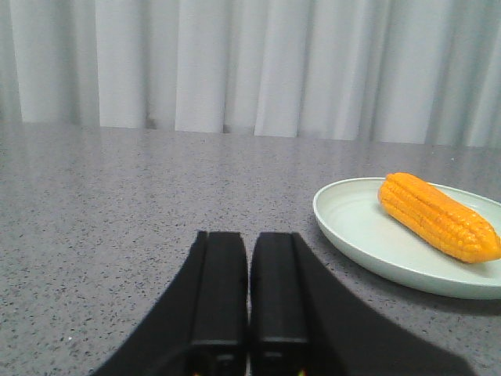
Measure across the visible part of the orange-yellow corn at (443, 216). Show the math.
Actual size ≈ 4.3 cm
Opposite edges: (428, 242), (454, 200)
Apparent size = √((454 - 428)² + (242 - 200)²) = 49 px
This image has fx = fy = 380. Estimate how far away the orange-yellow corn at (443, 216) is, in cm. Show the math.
Depth = focal length × actual size / apparent size = 380 × 4.3 / 49 = 33.3 cm
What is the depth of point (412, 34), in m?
0.663
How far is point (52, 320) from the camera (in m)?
0.232
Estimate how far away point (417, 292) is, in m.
0.278
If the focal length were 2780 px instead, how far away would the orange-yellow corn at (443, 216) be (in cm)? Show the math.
Depth = focal length × actual size / apparent size = 2780 × 4.3 / 49 = 244.0 cm
